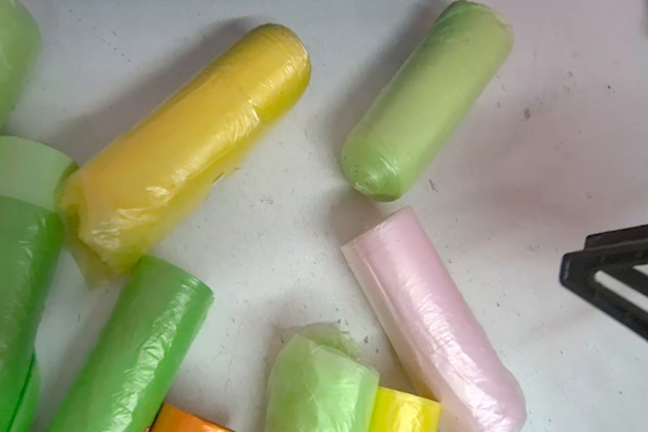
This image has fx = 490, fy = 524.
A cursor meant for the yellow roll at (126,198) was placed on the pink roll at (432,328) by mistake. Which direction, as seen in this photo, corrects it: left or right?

Left.

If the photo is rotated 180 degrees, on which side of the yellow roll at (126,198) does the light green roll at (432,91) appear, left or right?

Left.

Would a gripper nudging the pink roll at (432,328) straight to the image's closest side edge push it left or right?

Right.

